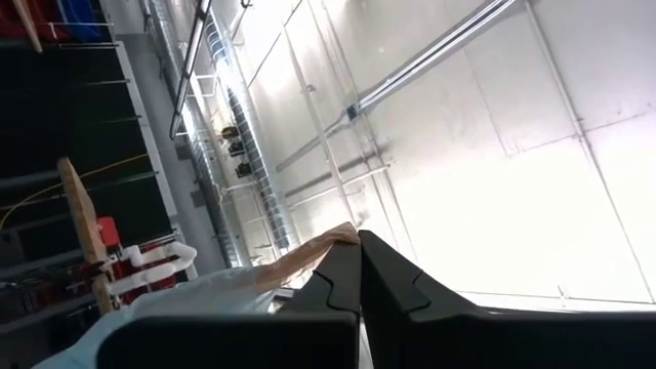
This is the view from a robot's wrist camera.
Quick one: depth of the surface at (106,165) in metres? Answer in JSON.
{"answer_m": 4.4}
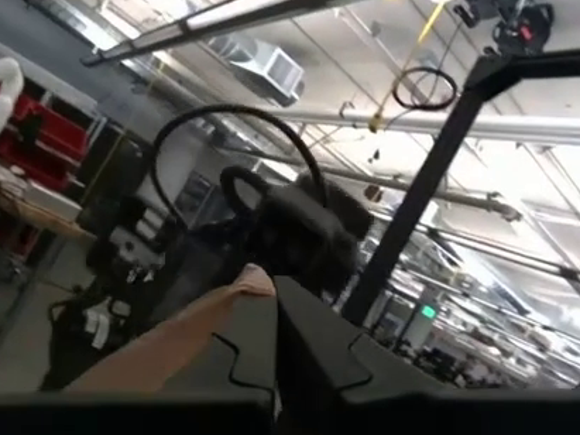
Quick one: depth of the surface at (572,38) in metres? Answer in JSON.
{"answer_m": 2.7}
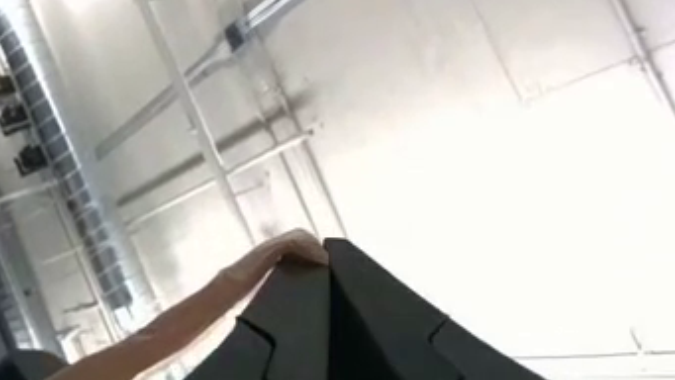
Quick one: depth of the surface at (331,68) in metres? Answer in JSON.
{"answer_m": 2.7}
